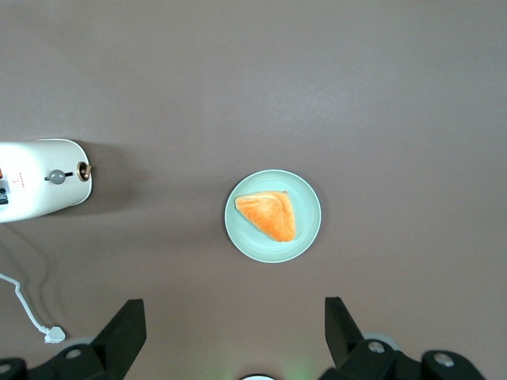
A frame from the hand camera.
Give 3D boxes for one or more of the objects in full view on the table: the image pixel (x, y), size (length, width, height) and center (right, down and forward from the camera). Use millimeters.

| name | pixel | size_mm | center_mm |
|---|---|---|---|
| light green plate | [255, 245] | [196, 194, 17] | [42, 57, 647] |

